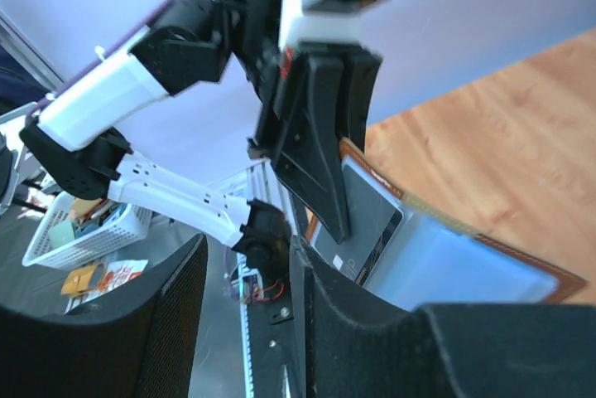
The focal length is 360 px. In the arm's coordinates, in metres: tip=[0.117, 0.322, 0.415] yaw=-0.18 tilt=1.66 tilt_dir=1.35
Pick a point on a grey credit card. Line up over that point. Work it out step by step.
Grey credit card: at (375, 215)
Spot straight below the gripper: below the picture
Error right in the picture ≈ 0.052 m
Error up in the picture ≈ 0.060 m
Picture right, in the arm's axes = (cos(yaw), sin(yaw)) = (cos(-0.18), sin(-0.18)) = (0.984, -0.179)
Picture up, in the arm's axes = (-sin(yaw), cos(yaw)) = (0.179, 0.984)
Move = error right · picture right + error up · picture up = 0.052 · (0.984, -0.179) + 0.060 · (0.179, 0.984) = (0.062, 0.050) m
Target = tip + move = (0.117, 0.322) + (0.062, 0.050) = (0.179, 0.372) m
Length of the move = √(0.062² + 0.050²) = 0.080 m
Lined up already (within 0.02 m)? 0.080 ≥ 0.02, so no
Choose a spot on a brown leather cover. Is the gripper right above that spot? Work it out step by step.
Brown leather cover: at (572, 282)
Spot straight below the gripper: below the picture
Error right in the picture ≈ 0.129 m
Error up in the picture ≈ -0.001 m
Picture right, in the arm's axes = (cos(yaw), sin(yaw)) = (cos(-0.18), sin(-0.18)) = (0.984, -0.179)
Picture up, in the arm's axes = (-sin(yaw), cos(yaw)) = (0.179, 0.984)
Move = error right · picture right + error up · picture up = 0.129 · (0.984, -0.179) + (-0.001) · (0.179, 0.984) = (0.127, -0.024) m
Target = tip + move = (0.117, 0.322) + (0.127, -0.024) = (0.244, 0.298) m
Length of the move = √(0.127² + (-0.024)²) = 0.129 m
Lined up (within 0.02 m)? 0.129 ≥ 0.02, so no
